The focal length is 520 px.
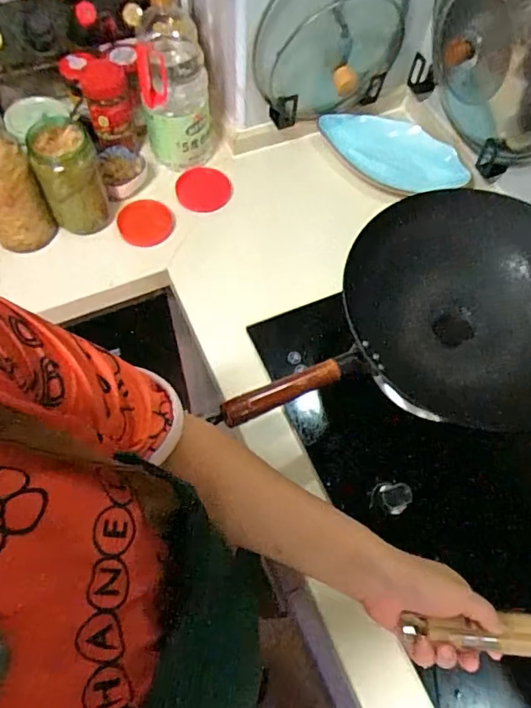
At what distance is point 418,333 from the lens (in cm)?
77.2

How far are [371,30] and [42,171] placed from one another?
596 millimetres

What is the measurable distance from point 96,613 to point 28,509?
0.246ft

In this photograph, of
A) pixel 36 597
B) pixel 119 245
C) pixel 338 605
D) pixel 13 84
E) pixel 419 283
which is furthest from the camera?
pixel 13 84

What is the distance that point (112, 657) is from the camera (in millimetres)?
289

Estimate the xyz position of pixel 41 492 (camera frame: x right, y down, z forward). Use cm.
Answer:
(-12.1, 7.5, 27.9)

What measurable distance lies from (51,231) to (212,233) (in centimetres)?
32.4

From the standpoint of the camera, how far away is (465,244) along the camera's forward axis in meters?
0.749

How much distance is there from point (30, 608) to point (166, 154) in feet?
2.734

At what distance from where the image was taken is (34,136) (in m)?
0.746

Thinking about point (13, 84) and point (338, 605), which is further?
point (13, 84)

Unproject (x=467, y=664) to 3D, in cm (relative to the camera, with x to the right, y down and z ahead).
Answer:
(17.1, 26.2, 43.5)

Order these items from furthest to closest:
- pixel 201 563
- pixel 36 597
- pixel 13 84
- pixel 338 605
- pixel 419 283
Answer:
pixel 13 84 → pixel 419 283 → pixel 338 605 → pixel 201 563 → pixel 36 597

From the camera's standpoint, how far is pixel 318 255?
107.2 centimetres

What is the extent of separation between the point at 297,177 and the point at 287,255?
6.21 inches

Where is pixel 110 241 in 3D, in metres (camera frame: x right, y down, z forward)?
(-0.265, -0.193, 0.885)

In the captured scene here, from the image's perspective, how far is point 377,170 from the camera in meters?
0.972

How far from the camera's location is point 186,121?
849mm

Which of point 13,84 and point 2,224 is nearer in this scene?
point 2,224

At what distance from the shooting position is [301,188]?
1015 millimetres

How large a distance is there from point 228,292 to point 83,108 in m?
0.427

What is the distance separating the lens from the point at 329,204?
102.5 centimetres

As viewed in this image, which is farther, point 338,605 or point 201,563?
point 338,605
